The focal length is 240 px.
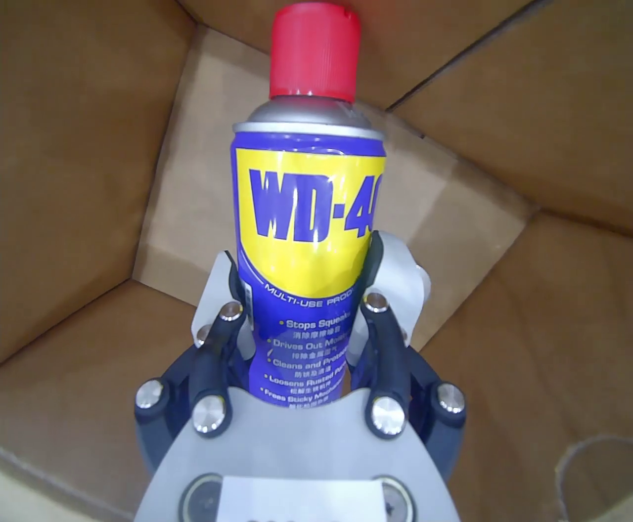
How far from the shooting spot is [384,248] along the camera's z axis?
9.3 centimetres

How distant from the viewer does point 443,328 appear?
8.68 inches

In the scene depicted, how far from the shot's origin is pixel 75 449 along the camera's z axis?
10.7 cm

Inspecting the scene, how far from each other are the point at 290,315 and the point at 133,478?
0.12m

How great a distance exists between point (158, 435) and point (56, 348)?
0.15m

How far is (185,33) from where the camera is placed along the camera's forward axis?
14.0 cm

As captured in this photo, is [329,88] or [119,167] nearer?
[329,88]

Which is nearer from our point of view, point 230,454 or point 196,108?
point 230,454

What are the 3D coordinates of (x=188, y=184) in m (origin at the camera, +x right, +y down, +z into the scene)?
(-0.094, -0.053, 0.182)

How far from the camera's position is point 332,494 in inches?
1.68

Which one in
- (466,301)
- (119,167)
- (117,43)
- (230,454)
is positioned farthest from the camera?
(466,301)

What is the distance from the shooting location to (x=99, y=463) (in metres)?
0.11

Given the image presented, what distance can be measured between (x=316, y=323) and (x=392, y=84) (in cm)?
12.2

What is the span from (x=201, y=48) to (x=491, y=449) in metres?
0.33

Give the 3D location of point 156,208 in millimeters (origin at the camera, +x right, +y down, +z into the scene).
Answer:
(-125, -35, 190)

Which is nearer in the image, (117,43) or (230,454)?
(230,454)

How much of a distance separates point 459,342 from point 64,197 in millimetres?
294

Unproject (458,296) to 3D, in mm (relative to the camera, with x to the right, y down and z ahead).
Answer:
(134, 41, 207)

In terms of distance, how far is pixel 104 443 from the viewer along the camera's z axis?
115mm

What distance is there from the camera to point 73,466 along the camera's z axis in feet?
0.33

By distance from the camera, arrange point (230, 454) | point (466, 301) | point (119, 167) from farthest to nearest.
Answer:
point (466, 301) > point (119, 167) > point (230, 454)

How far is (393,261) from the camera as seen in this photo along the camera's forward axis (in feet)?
0.30
